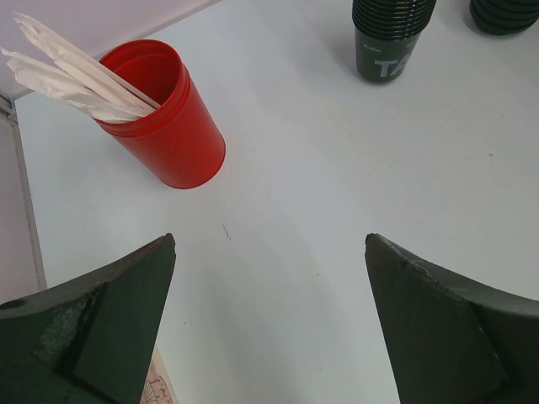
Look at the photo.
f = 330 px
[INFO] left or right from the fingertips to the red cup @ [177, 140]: Left
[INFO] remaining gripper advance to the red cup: 19.4 cm
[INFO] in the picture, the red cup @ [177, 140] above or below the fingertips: Above
